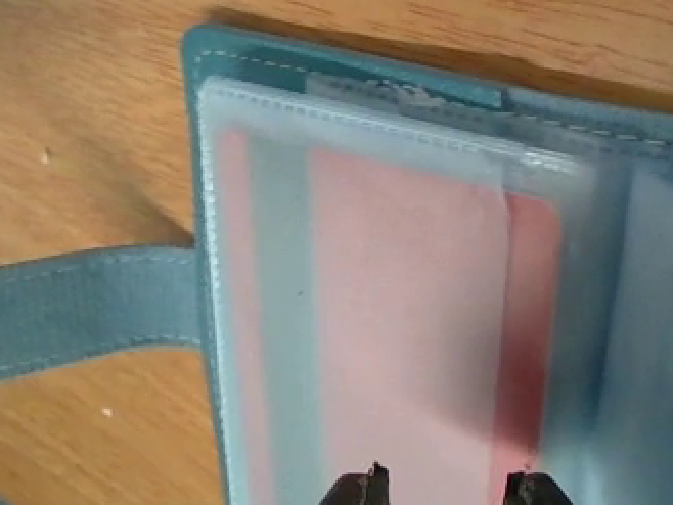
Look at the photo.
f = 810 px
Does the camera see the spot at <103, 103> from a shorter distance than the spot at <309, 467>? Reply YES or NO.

NO

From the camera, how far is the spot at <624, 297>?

86 mm

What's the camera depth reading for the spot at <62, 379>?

205 mm

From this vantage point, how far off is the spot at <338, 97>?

105 mm

